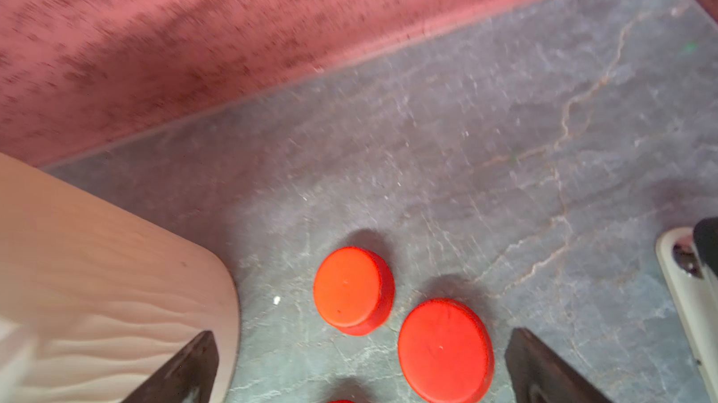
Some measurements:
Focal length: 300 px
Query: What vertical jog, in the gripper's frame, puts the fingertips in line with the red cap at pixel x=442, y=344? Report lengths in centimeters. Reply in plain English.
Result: The gripper should go 10.9 cm down.
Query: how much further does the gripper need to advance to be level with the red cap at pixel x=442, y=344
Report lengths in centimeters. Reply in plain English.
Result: Approximately 8.3 cm.
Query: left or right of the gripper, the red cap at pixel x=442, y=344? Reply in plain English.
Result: Pretty sure it's right.
